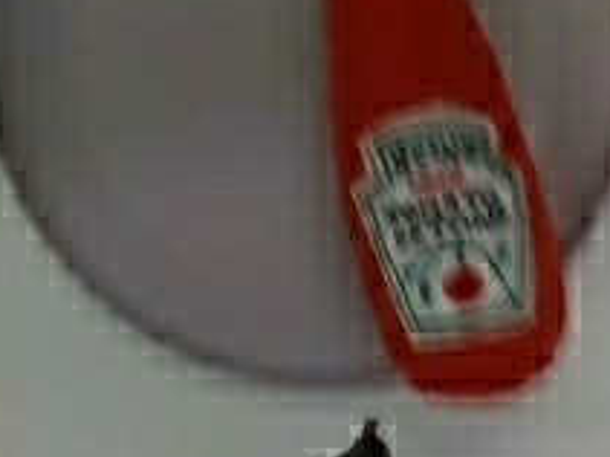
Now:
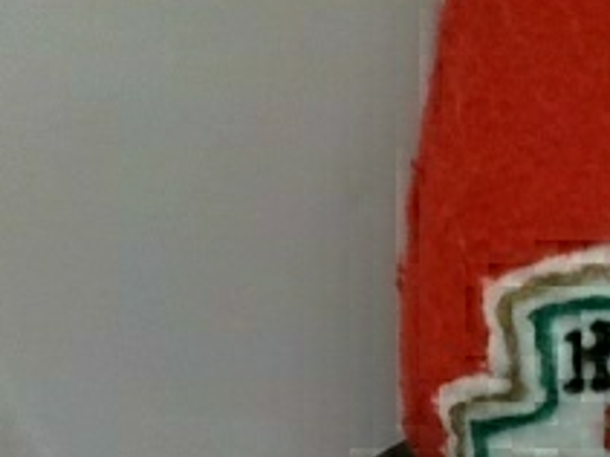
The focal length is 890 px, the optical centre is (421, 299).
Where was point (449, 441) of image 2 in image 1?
moved
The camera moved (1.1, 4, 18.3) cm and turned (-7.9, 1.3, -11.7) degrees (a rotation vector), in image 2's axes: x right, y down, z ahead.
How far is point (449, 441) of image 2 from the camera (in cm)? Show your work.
In image 1: it moved, so can't triangulate
Depth ~ 13.6 cm
